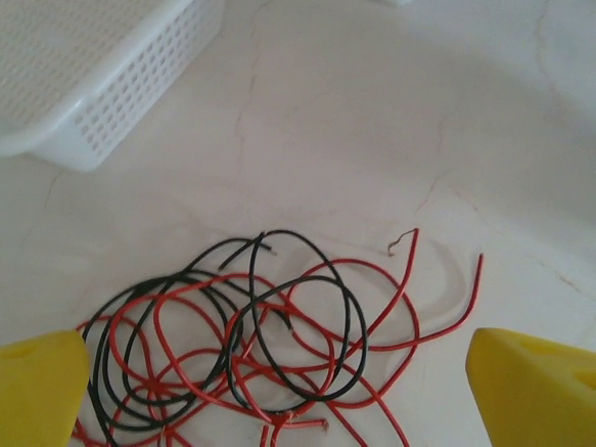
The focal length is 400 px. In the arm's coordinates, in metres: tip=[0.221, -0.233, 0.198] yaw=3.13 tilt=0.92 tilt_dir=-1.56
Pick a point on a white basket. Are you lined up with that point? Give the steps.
White basket: at (62, 47)
Going straight down, the gripper lands at: (285, 385)
Offset right in the image ≈ -0.206 m
Offset up in the image ≈ 0.293 m
Image right, in the arm's axes = (cos(yaw), sin(yaw)) = (cos(3.13), sin(3.13)) = (-1.000, 0.012)
Image up, in the arm's axes = (-sin(yaw), cos(yaw)) = (-0.012, -1.000)
Move = offset right · image right + offset up · image up = -0.206 · (-1.000, 0.012) + 0.293 · (-0.012, -1.000) = (0.202, -0.295) m
Target = tip + move = (0.221, -0.233) + (0.202, -0.295) = (0.423, -0.528) m
Length of the move = √(0.202² + (-0.295)²) = 0.358 m
Lined up (within 0.02 m)? 0.358 ≥ 0.02, so no
